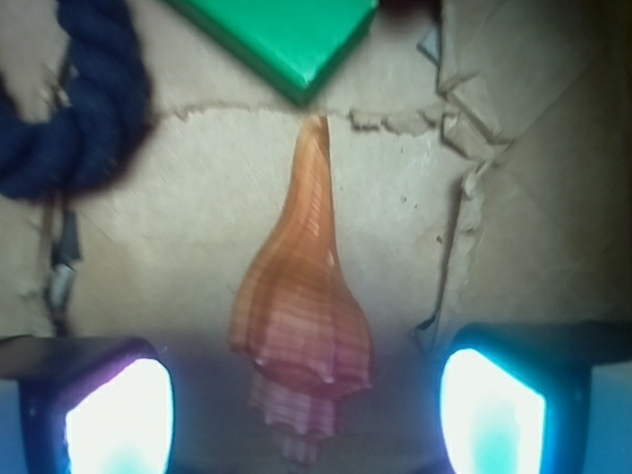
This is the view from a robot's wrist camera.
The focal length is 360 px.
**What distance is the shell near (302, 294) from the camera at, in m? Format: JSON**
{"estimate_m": 0.081}

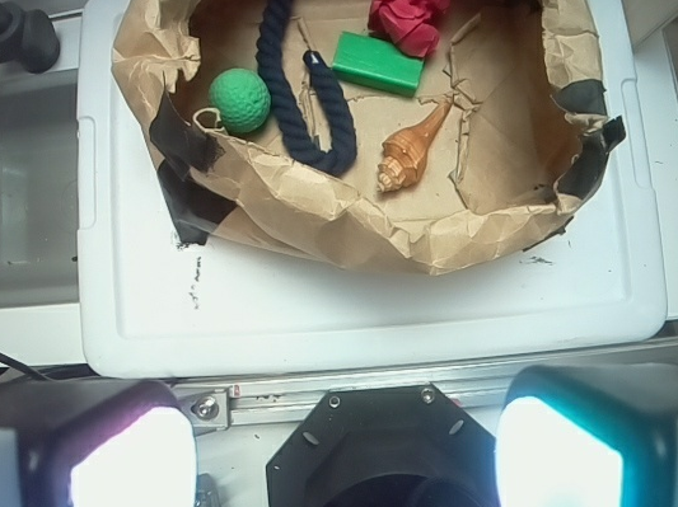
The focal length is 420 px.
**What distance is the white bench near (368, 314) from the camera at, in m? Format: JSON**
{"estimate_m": 0.285}

